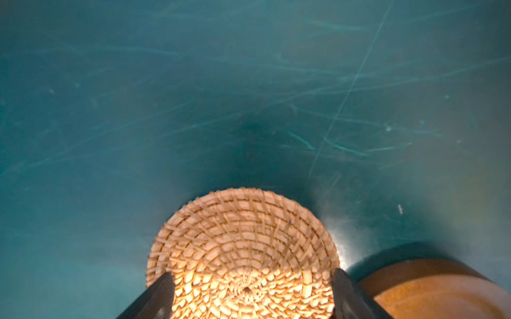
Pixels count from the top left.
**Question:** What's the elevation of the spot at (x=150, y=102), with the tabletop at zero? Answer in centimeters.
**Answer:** 0.0 cm

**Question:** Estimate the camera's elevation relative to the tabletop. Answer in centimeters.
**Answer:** 8.3 cm

